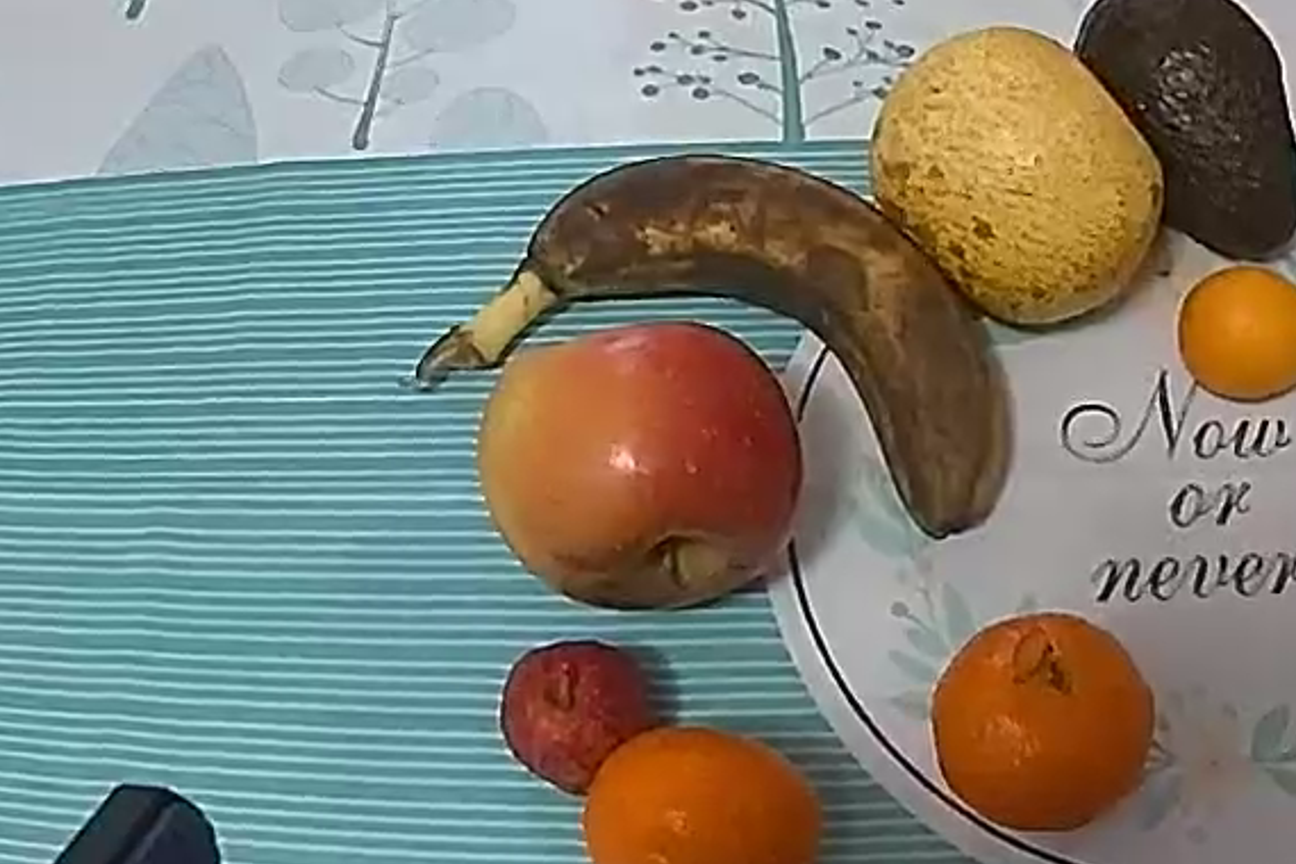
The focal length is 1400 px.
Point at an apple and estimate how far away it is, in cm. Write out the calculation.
Location: (640, 464)
Edge pixels: (482, 501), (797, 438)
Apparent size = √((797 - 482)² + (501 - 438)²) = 321 px
Actual size ≈ 6.6 cm
Distance from the camera = focal length · actual size / apparent size = 1400 · 6.6 / 321 = 28.8 cm
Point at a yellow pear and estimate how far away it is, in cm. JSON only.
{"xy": [1019, 169], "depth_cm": 30.8}
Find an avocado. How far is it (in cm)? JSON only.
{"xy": [1201, 112], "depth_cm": 34.0}
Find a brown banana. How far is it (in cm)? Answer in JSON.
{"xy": [799, 289], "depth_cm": 33.9}
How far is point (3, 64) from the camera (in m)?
0.43
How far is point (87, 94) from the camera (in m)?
0.42
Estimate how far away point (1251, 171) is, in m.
0.34
